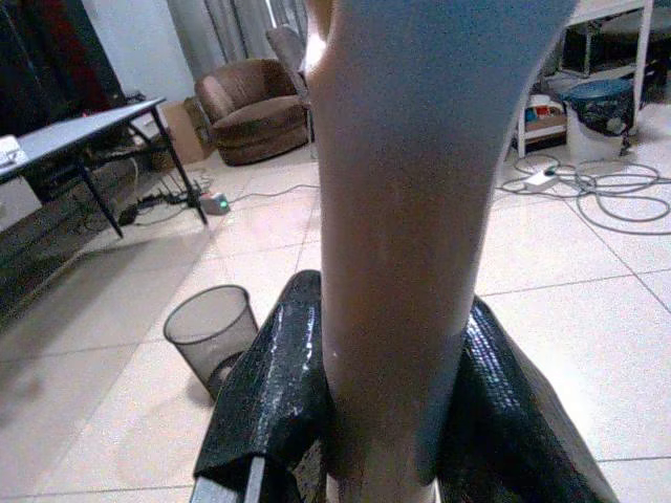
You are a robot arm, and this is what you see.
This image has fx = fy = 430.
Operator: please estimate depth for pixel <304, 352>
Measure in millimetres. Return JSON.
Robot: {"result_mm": 62}
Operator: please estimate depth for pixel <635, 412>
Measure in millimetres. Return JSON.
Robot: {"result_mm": 842}
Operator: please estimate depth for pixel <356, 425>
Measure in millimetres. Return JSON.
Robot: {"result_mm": 62}
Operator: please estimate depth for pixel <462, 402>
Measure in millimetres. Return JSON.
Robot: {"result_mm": 61}
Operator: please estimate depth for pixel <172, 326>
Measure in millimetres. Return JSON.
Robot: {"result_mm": 1087}
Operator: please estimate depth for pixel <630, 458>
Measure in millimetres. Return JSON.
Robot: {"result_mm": 784}
